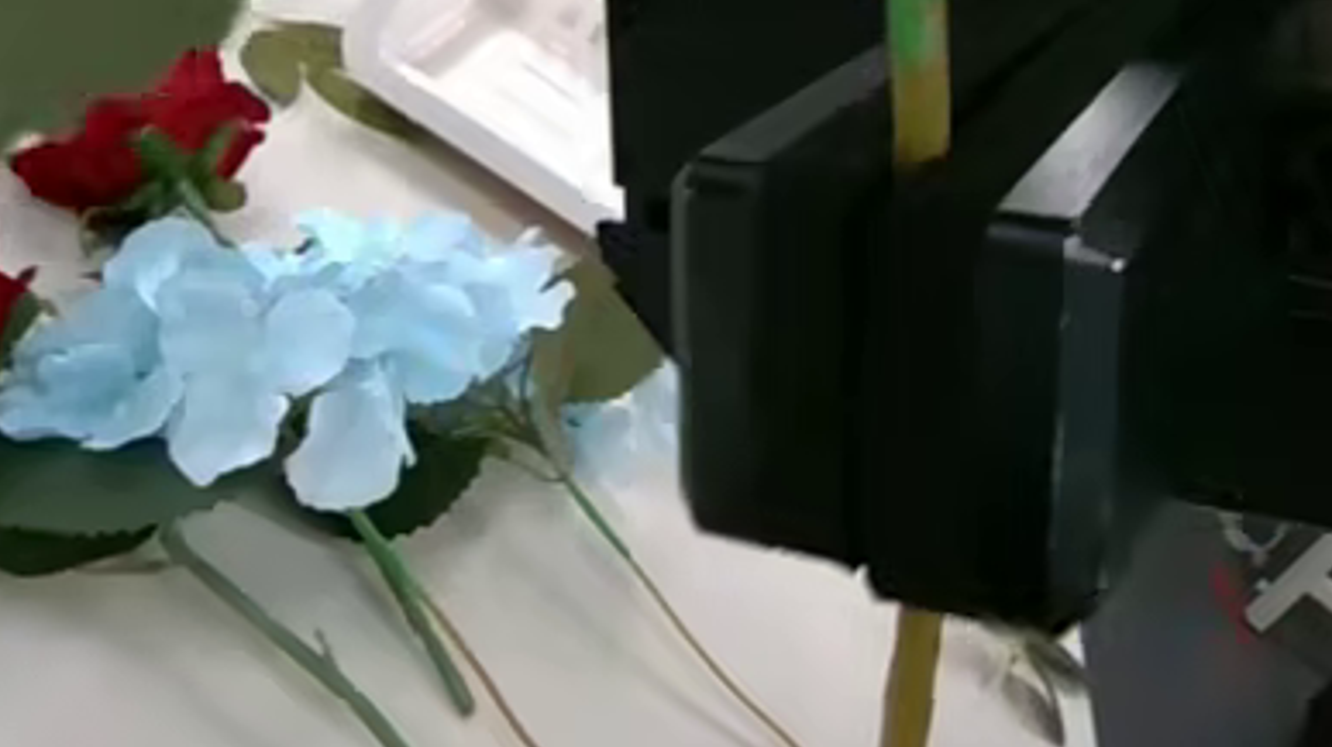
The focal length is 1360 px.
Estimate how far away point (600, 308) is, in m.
0.590
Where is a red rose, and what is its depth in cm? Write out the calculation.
Location: (197, 101)
Opposite edges: (46, 199), (253, 91)
Apparent size = √((253 - 46)² + (199 - 91)²) = 233 px
Actual size ≈ 9.1 cm
Distance from the camera = focal length × actual size / apparent size = 1360 × 9.1 / 233 = 53.1 cm
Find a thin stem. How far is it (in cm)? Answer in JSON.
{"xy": [438, 611], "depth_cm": 50.2}
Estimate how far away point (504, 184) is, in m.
0.785
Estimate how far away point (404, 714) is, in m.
0.456
